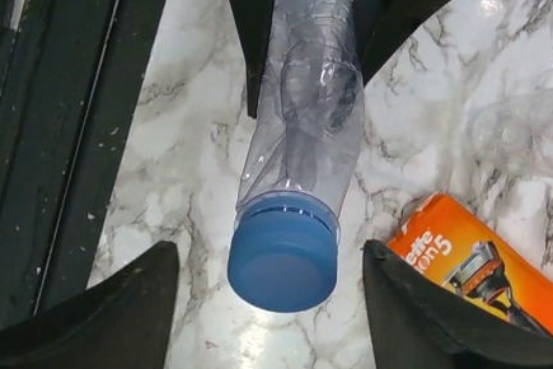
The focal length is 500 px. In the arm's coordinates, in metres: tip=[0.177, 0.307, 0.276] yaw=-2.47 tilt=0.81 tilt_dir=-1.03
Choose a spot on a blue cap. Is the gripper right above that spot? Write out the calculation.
Blue cap: at (281, 270)
Where the gripper would land: (269, 253)
Offset right in the picture ≈ 0.002 m
Offset up in the picture ≈ -0.003 m
Picture right, in the arm's axes = (cos(yaw), sin(yaw)) = (cos(-2.47), sin(-2.47)) = (-0.783, -0.622)
Picture up, in the arm's axes = (-sin(yaw), cos(yaw)) = (0.622, -0.783)
Move = offset right × picture right + offset up × picture up = 0.002 × (-0.783, -0.622) + (-0.003) × (0.622, -0.783) = (-0.003, 0.001) m
Target = tip + move = (0.177, 0.307) + (-0.003, 0.001) = (0.174, 0.308) m
Distance to move = √((-0.003)² + 0.001²) = 0.003 m
Lined up (within 0.02 m)? 0.003 < 0.02, so yes
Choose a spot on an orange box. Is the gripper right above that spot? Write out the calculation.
Orange box: at (445, 242)
Where the gripper would land: (269, 253)
Offset right in the picture ≈ 0.168 m
Offset up in the picture ≈ -0.047 m (measured parallel to the ground, though from here the point appears above the landing spot)
Picture right, in the arm's axes = (cos(yaw), sin(yaw)) = (cos(-2.47), sin(-2.47)) = (-0.783, -0.622)
Picture up, in the arm's axes = (-sin(yaw), cos(yaw)) = (0.622, -0.783)
Move = offset right × picture right + offset up × picture up = 0.168 × (-0.783, -0.622) + (-0.047) × (0.622, -0.783) = (-0.161, -0.068) m
Target = tip + move = (0.177, 0.307) + (-0.161, -0.068) = (0.016, 0.239) m
Distance to move = √((-0.161)² + (-0.068)²) = 0.175 m
Lined up (within 0.02 m)? 0.175 ≥ 0.02, so no
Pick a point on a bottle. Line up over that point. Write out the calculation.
Bottle: at (307, 140)
Where the gripper would land: (269, 253)
Offset right in the picture ≈ 0.017 m
Offset up in the picture ≈ 0.034 m
Picture right, in the arm's axes = (cos(yaw), sin(yaw)) = (cos(-2.47), sin(-2.47)) = (-0.783, -0.622)
Picture up, in the arm's axes = (-sin(yaw), cos(yaw)) = (0.622, -0.783)
Move = offset right × picture right + offset up × picture up = 0.017 × (-0.783, -0.622) + 0.034 × (0.622, -0.783) = (0.008, -0.037) m
Target = tip + move = (0.177, 0.307) + (0.008, -0.037) = (0.185, 0.270) m
Distance to move = √(0.008² + (-0.037)²) = 0.038 m
Lined up before the move (within 0.02 m)? 0.038 ≥ 0.02, so no
